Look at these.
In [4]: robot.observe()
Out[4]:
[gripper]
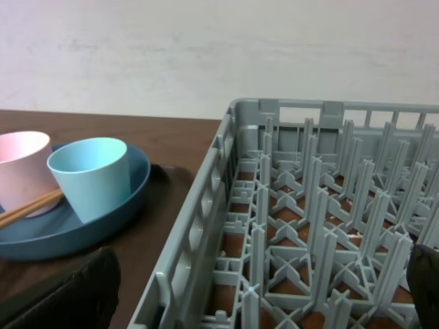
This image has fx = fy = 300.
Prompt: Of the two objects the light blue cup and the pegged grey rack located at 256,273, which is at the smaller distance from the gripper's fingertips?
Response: pegged grey rack

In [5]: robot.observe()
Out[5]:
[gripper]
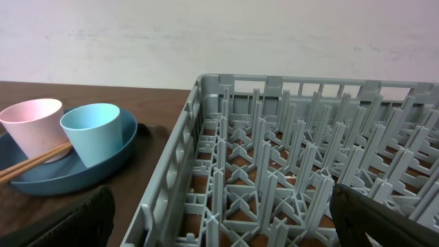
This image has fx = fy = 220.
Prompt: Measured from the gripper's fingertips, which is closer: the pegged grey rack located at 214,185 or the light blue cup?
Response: pegged grey rack

